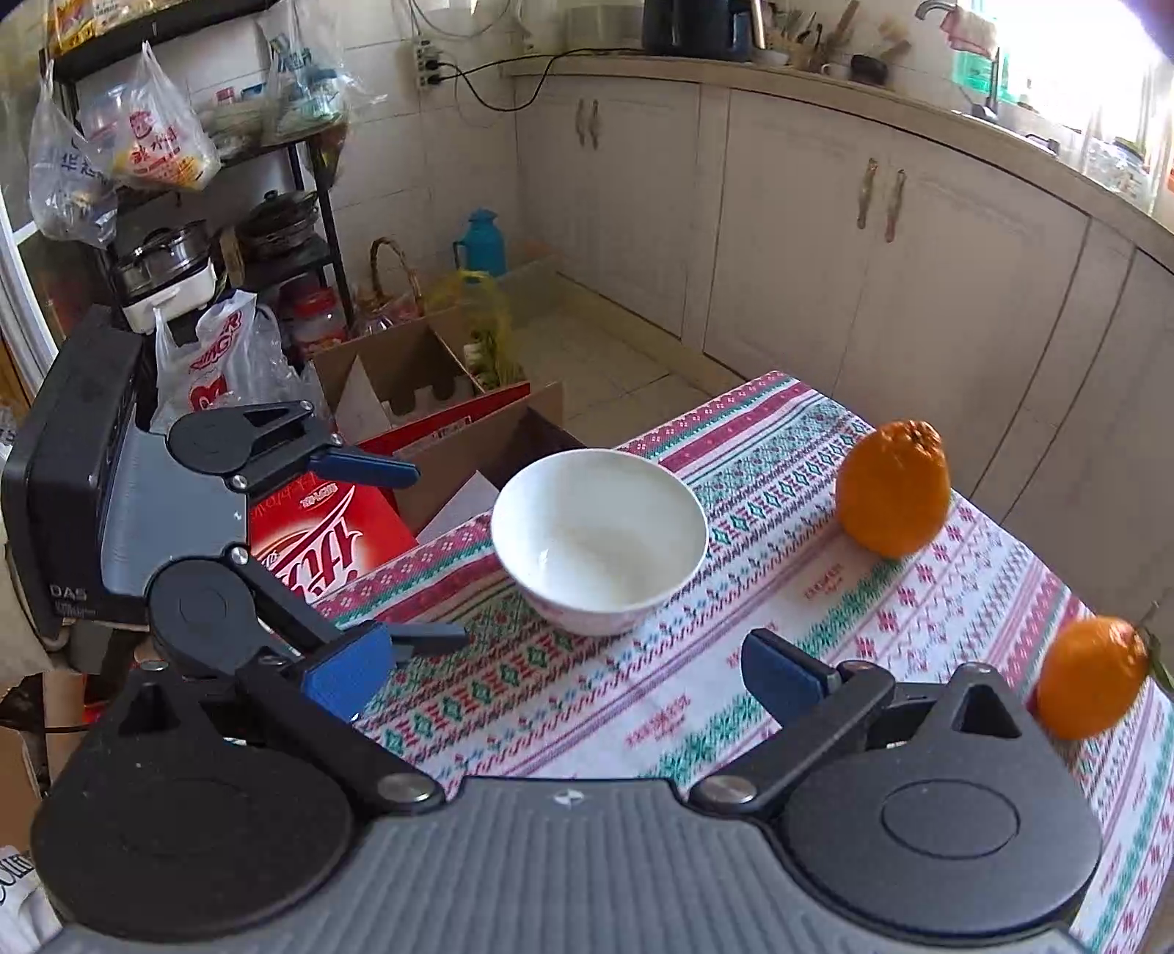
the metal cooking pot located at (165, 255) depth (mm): 855
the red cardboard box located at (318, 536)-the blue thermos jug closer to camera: red cardboard box
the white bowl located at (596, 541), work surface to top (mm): 57
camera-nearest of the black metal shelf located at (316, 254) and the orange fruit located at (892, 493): orange fruit
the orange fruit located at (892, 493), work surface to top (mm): 88
